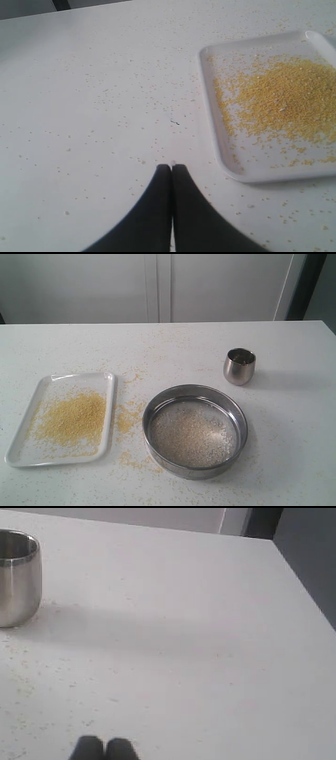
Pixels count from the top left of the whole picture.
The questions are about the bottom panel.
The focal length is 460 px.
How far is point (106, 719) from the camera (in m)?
0.365
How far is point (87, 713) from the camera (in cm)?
36.9
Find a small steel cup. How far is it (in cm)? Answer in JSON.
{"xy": [1, 576], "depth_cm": 41.0}
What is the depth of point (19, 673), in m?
0.400
